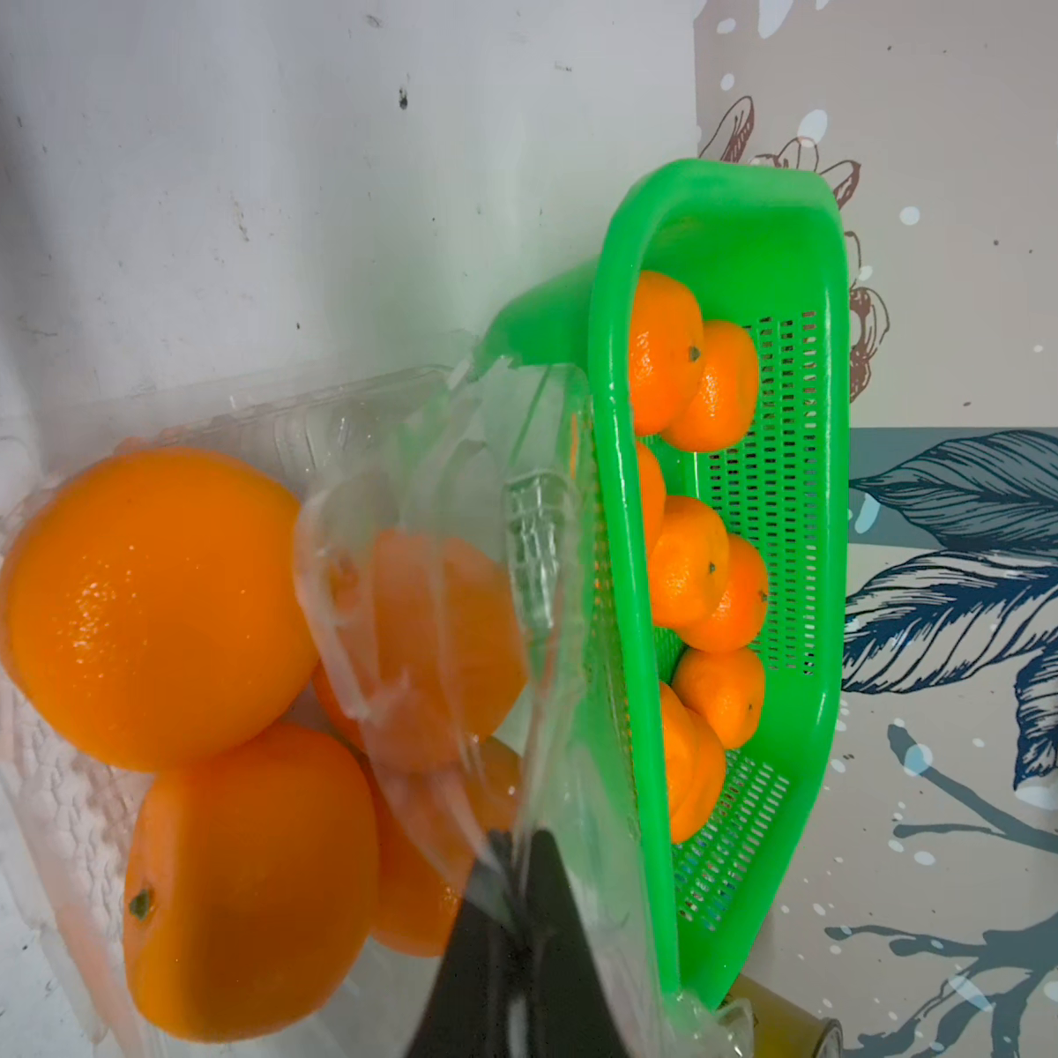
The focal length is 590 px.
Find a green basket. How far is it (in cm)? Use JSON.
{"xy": [782, 288], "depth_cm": 36.0}
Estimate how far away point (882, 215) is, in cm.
38.7
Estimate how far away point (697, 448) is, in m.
0.35
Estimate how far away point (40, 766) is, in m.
0.16
